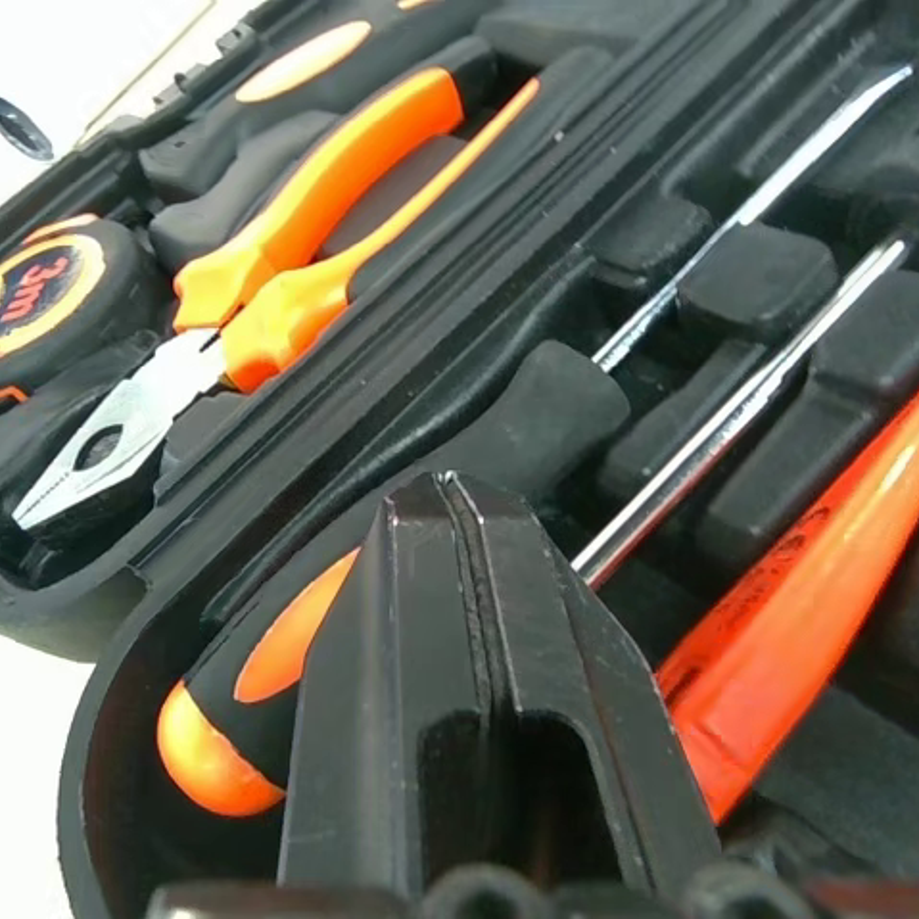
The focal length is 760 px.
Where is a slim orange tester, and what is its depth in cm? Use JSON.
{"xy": [820, 597], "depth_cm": 7.3}
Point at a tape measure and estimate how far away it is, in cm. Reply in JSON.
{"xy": [8, 306], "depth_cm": 15.9}
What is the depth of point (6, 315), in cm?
15.7
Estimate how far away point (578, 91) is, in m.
0.14
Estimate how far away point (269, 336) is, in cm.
12.3
